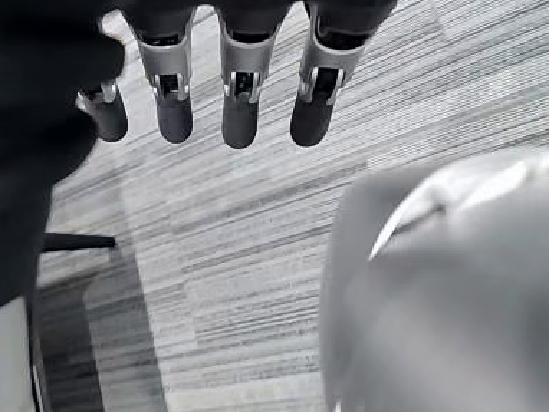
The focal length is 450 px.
Is the spot at (338, 42) nearer the camera than the spot at (341, 99) is? Return a boolean. True
Which one's nearer, the spot at (421, 10) or the spot at (59, 65)? The spot at (59, 65)
please estimate depth for the spot at (403, 155)
In meters, please. Roughly 0.615 m
Along the viewing direction, how far away is the spot at (26, 144) in meters? Roughly 0.060 m
Let me know the depth of the spot at (374, 253). In meters, please. Roughly 0.176 m
Find the distance between the spot at (26, 144) and the spot at (341, 99). In meters, please. Roughly 0.616 m
